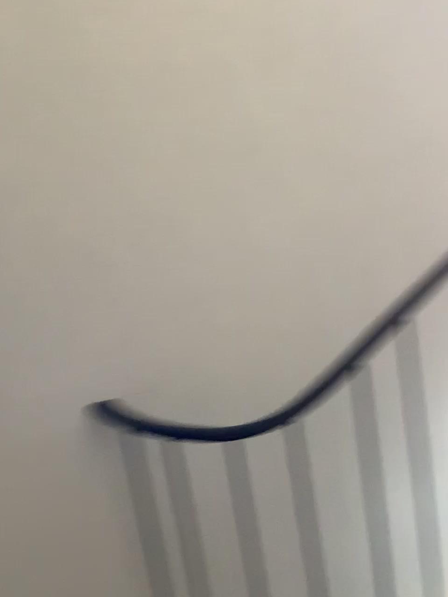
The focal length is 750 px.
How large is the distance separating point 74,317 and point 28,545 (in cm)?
61

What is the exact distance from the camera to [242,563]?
213 centimetres

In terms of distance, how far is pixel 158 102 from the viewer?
71.1 inches

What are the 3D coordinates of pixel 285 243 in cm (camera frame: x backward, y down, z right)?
(-198, -15, 16)

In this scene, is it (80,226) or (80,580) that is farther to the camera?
(80,580)

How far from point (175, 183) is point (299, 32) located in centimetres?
49

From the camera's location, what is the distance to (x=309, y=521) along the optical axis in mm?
2194

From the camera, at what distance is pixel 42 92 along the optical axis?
67.7 inches

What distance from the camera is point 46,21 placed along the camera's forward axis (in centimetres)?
170

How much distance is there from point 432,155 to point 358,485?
3.19 feet

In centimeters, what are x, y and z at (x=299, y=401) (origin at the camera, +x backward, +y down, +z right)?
(-204, 28, 20)

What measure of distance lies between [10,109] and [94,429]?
802 millimetres

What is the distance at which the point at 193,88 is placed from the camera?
183 centimetres

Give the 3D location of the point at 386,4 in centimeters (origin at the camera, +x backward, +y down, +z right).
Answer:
(-194, -76, 42)

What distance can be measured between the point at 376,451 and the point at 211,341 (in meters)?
0.64

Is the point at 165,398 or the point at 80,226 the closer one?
the point at 80,226

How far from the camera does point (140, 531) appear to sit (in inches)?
79.1

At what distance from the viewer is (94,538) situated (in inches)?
77.7

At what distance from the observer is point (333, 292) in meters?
2.06

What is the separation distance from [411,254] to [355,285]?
191mm
